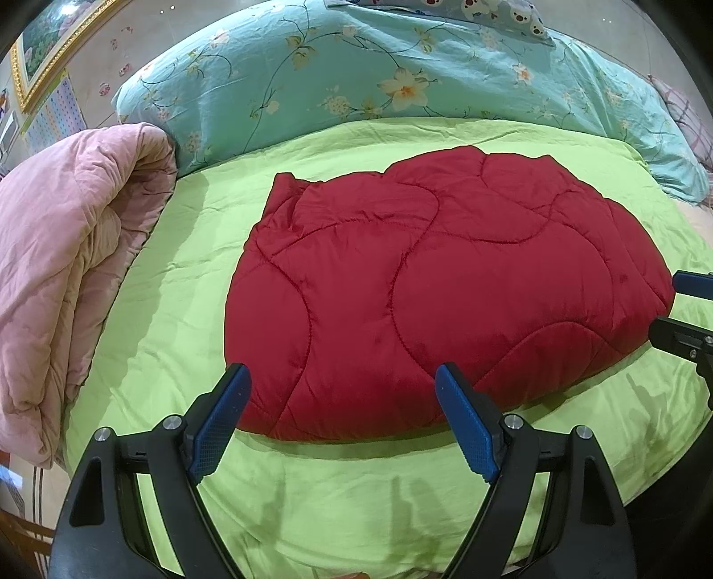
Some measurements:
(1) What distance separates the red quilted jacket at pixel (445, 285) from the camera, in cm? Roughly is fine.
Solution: 18
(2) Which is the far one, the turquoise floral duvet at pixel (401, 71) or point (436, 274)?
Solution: turquoise floral duvet at pixel (401, 71)
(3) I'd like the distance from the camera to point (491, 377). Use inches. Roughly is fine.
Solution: 6
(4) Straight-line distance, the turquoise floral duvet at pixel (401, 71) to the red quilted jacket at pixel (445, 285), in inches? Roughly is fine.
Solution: 20
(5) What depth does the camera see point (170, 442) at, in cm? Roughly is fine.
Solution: 6
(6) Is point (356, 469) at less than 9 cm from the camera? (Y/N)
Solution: N.
